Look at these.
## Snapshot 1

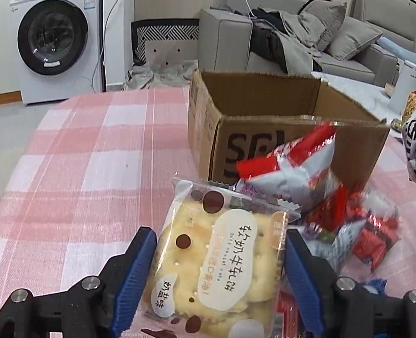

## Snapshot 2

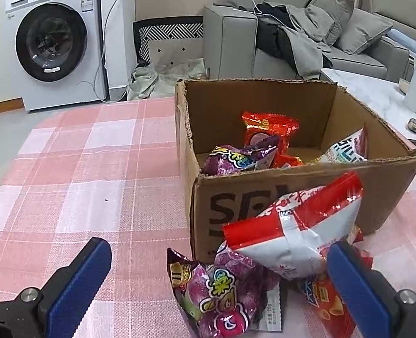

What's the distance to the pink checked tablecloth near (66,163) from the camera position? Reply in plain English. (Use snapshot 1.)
37.1cm from the camera.
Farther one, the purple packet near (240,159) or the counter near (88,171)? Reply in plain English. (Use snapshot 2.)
The counter is deeper.
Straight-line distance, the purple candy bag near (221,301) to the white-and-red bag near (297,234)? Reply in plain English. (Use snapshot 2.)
approx 7.8cm
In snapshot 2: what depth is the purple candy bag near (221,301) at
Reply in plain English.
The depth is 18.0cm.
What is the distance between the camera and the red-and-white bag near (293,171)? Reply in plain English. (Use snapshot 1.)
Roughly 23.1cm.
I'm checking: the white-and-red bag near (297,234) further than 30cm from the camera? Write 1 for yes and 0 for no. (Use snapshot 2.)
0
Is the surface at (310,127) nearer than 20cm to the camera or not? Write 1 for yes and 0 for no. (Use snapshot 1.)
0
